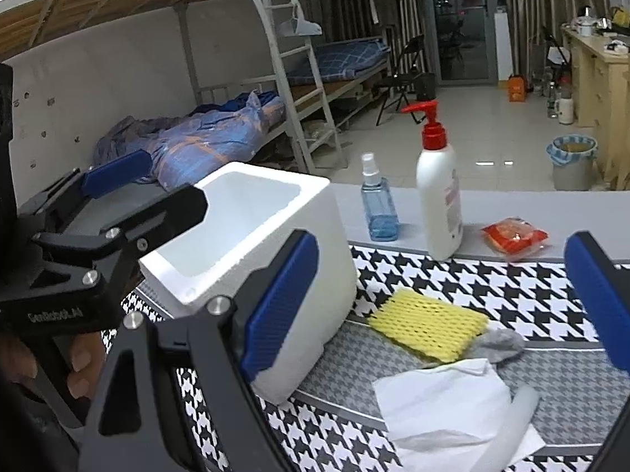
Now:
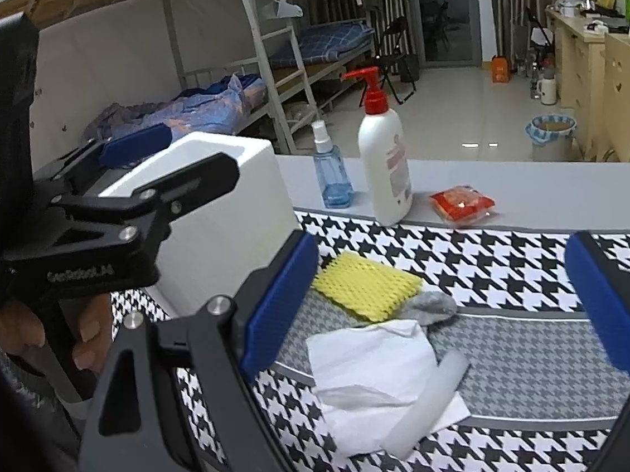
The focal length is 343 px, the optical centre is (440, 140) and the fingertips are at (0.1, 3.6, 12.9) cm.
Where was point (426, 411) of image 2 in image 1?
[505, 446]
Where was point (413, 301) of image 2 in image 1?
[482, 340]
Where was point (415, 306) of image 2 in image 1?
[484, 344]
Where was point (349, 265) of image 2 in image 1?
[408, 303]
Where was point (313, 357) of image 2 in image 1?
[381, 401]
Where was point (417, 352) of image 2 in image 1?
[491, 390]
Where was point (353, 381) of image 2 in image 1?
[432, 424]
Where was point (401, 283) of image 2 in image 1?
[468, 322]
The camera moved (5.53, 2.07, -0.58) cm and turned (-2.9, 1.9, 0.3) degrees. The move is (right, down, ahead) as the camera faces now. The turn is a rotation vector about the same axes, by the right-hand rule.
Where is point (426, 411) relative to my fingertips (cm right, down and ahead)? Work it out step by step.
Match in image 1: (505, 446)
Lens distortion: too large to triangulate
Depth ≈ 20.3 cm
Right of the camera ≈ -1.1 cm
Down from the camera ≈ 20.9 cm
Offset = (right, down, depth) - fingertips = (-1.1, 20.9, 20.3) - (0.1, 3.6, 12.9) = (-1.2, 17.3, 7.4) cm
Between the fingers? no
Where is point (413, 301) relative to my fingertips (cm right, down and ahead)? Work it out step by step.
Match in image 1: (482, 340)
Lens distortion: too large to triangulate
Depth ≈ 28.9 cm
Right of the camera ≈ -2.5 cm
Down from the camera ≈ 14.8 cm
Offset = (right, down, depth) - fingertips = (-2.5, 14.8, 28.9) - (0.1, 3.6, 12.9) = (-2.6, 11.2, 16.0) cm
Between the fingers? no
